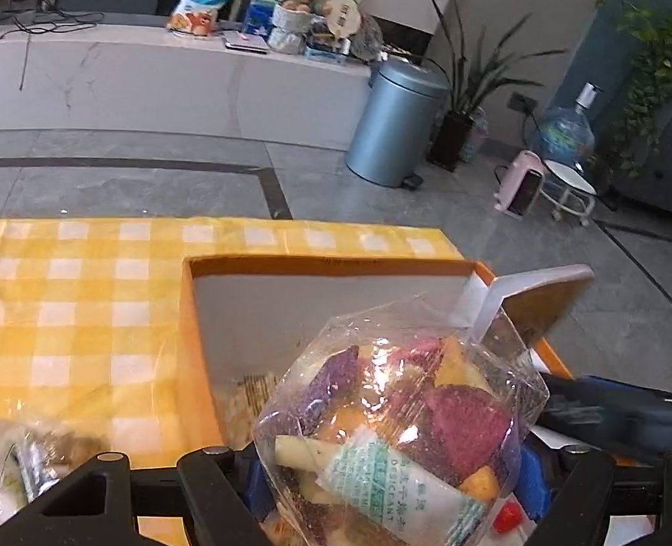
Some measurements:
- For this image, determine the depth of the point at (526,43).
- About 182.2 centimetres.
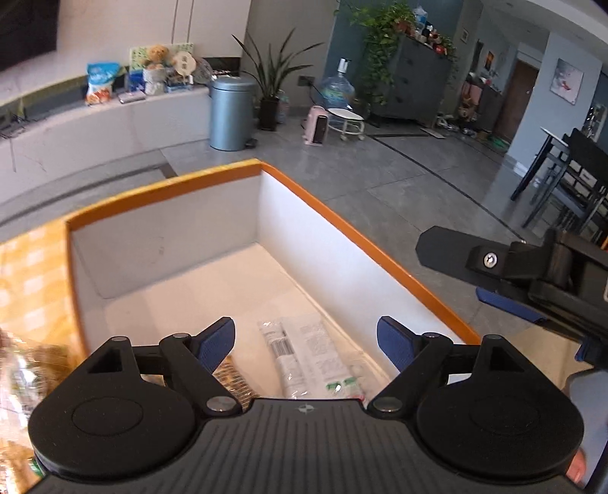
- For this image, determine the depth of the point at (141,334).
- About 22.4 centimetres.
